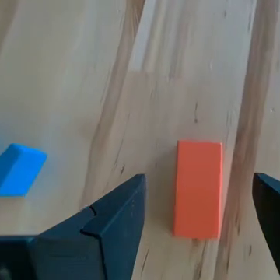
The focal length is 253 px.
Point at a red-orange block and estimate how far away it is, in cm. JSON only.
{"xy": [198, 187], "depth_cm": 15.9}
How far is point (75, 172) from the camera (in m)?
0.17
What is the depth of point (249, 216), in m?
0.18
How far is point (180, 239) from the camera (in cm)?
17.1
